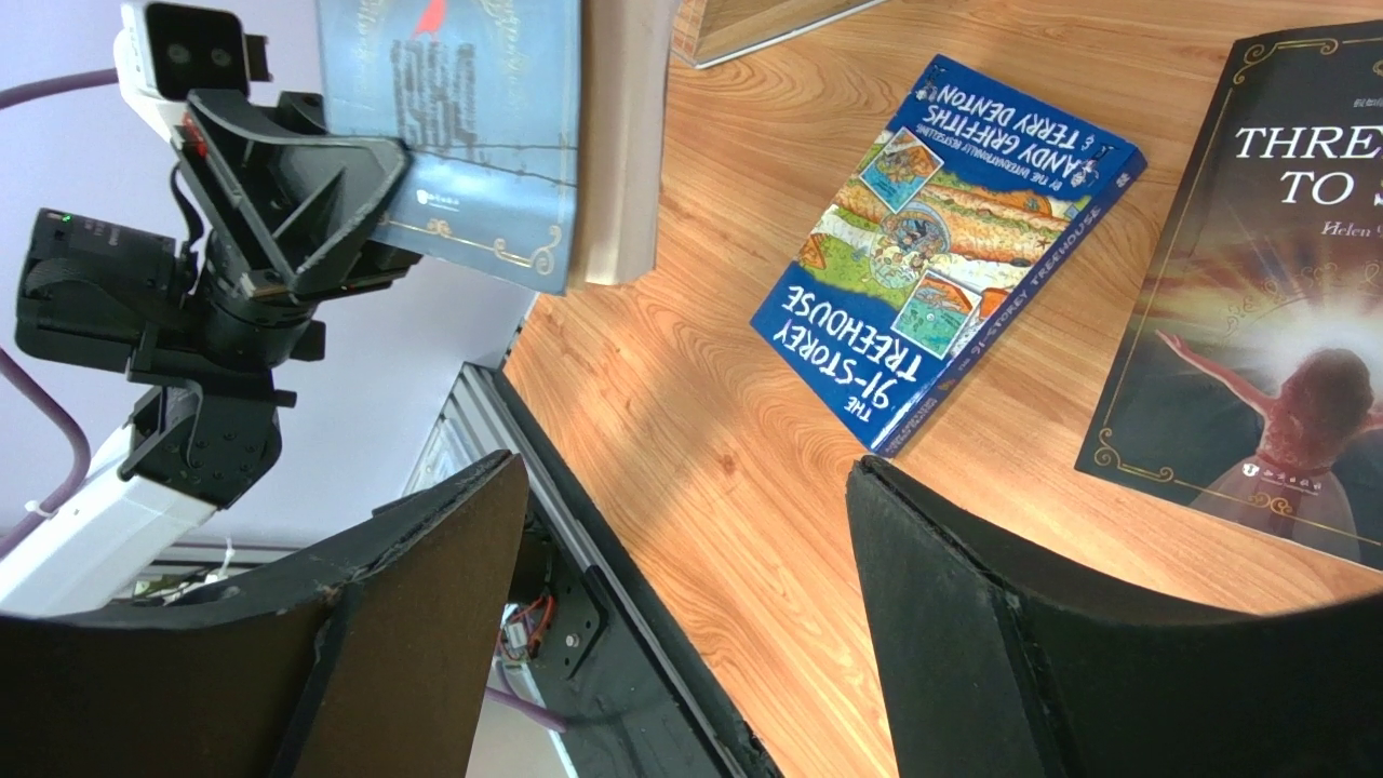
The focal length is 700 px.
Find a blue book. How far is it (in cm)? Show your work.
Position in the image: (987, 182)
Endpoints: (809, 384), (1046, 104)
Size in pixels = √((1046 - 809)² + (384 - 104)²) = 367 px
True size ≈ 19.4 cm
Distance from the camera = focal length × true size / size in pixels = 700 × 19.4 / 367 = 37.0 cm
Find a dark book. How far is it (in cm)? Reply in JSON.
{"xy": [1236, 425], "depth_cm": 28.3}
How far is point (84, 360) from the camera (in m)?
0.344
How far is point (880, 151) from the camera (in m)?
0.419
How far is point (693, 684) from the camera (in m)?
0.484
